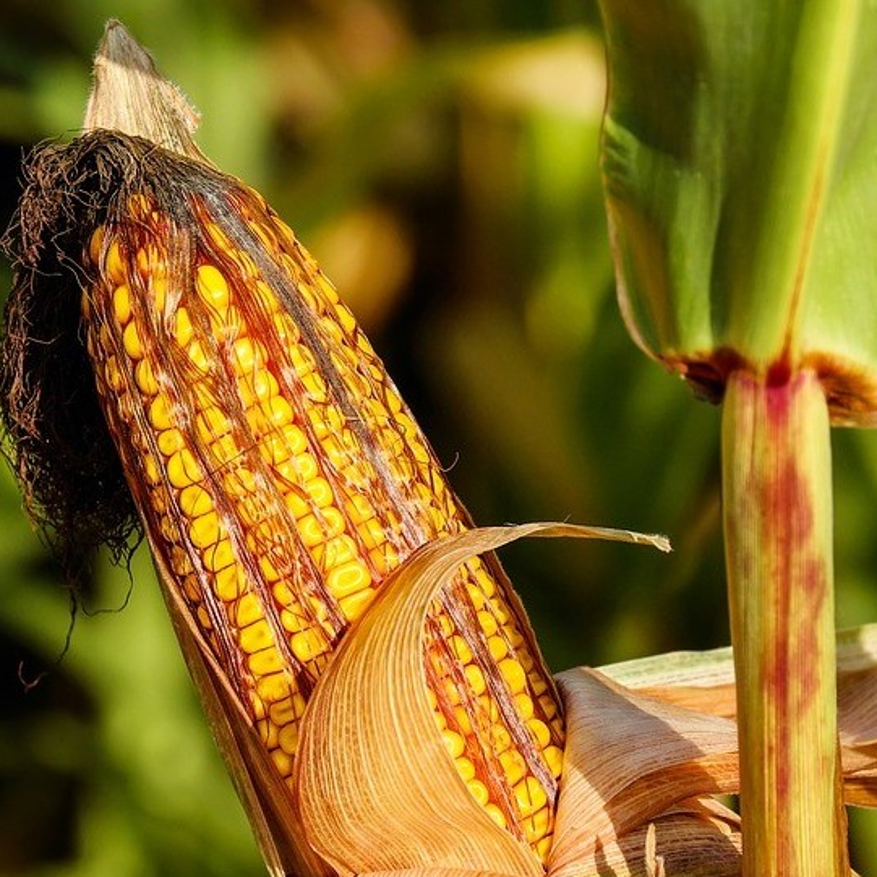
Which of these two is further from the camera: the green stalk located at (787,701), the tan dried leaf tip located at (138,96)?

The farther one is the tan dried leaf tip.

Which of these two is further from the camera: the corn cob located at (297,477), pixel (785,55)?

The farther one is the corn cob located at (297,477).

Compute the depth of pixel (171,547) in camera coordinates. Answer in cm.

I'd say 48.0 cm.

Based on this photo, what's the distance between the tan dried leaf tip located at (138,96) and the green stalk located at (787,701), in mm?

Close to 193 mm.

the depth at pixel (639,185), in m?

The camera is 0.431 m from pixel (639,185).

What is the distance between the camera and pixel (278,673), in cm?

Maybe 47.4 cm.

